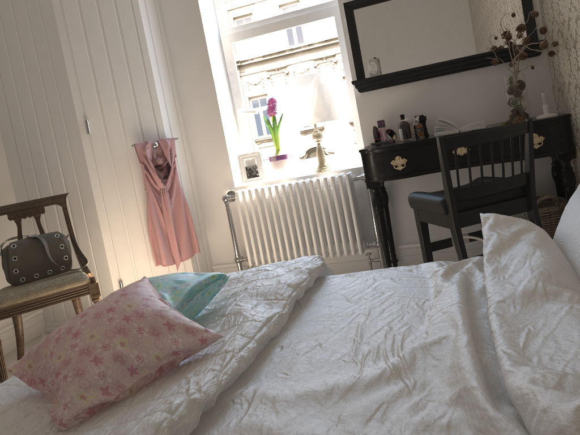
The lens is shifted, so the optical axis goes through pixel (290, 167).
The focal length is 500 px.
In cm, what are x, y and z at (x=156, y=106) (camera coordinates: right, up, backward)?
(-88, 40, -330)

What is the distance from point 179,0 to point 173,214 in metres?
1.49

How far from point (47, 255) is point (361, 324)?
1959 millimetres

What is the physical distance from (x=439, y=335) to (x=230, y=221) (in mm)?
2513

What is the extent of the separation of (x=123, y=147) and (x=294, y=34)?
1408 millimetres

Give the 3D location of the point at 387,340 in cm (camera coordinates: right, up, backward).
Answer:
(22, -39, -113)

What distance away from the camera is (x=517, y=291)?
1.07 metres

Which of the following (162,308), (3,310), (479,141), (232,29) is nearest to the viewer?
(162,308)

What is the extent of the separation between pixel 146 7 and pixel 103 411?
2.89m

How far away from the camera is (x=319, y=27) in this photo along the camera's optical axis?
3.48 meters

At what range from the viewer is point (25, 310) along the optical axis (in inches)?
96.2

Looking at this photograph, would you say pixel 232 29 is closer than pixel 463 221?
No

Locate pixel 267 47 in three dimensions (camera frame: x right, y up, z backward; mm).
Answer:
(-161, 860, -3604)

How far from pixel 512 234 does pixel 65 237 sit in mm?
2267

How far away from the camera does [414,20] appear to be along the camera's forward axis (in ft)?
9.99

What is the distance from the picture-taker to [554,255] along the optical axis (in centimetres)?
120

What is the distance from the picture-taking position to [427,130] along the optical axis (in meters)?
3.10

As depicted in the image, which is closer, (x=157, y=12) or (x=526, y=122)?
(x=526, y=122)

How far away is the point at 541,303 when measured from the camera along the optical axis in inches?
40.1

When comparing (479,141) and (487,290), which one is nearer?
(487,290)

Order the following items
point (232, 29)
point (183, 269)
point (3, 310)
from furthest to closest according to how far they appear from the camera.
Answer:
point (232, 29) > point (183, 269) > point (3, 310)

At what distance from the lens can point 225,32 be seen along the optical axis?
3697 mm

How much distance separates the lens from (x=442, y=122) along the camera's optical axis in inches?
111
